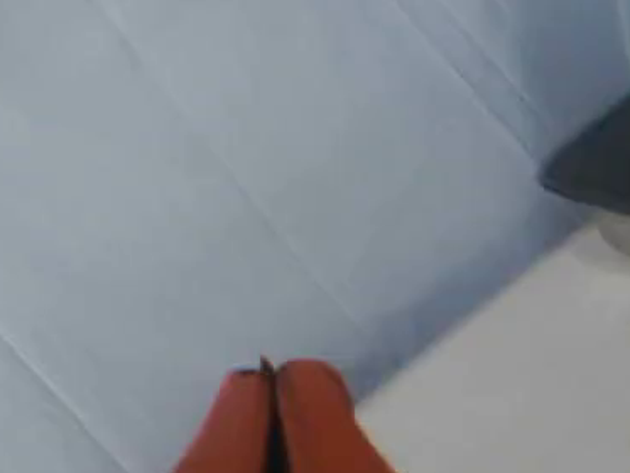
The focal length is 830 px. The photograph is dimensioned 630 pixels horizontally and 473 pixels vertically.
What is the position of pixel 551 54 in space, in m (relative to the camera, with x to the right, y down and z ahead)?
(0.222, -0.172, 0.795)

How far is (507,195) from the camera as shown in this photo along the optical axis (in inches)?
32.09

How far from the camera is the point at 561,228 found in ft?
2.722

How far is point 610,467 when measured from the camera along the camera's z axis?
0.503 metres

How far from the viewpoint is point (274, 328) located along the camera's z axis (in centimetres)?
80.2

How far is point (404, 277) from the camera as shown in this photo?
814 millimetres

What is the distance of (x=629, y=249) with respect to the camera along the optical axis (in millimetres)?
673

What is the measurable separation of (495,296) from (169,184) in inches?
13.17

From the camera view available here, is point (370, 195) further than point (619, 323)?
Yes

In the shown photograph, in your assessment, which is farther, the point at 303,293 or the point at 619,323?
the point at 303,293

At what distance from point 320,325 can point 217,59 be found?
0.271m

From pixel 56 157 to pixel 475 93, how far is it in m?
0.390

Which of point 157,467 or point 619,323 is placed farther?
point 157,467

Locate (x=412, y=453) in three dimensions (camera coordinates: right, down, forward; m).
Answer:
(0.074, 0.166, 0.651)

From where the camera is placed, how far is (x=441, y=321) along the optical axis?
0.831 meters

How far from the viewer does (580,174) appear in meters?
0.681

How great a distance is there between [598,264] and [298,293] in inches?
10.58

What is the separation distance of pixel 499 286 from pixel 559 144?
0.488ft

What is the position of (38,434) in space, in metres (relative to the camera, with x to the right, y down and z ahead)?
(-0.261, 0.187, 0.782)

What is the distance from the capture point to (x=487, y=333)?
0.728 meters

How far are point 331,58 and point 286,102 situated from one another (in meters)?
0.057
